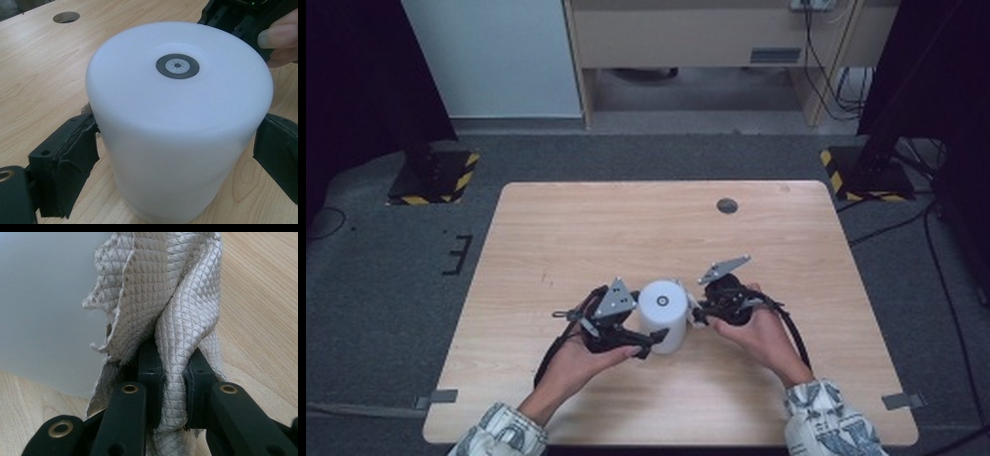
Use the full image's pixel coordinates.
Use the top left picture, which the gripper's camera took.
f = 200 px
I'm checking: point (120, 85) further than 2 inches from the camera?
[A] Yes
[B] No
A

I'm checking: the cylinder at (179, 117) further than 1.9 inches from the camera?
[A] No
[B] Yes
B

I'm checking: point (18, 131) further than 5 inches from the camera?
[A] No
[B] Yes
B

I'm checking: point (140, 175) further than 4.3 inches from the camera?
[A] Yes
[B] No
B

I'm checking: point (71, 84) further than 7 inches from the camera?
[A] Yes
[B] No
A

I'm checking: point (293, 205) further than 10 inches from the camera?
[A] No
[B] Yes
A

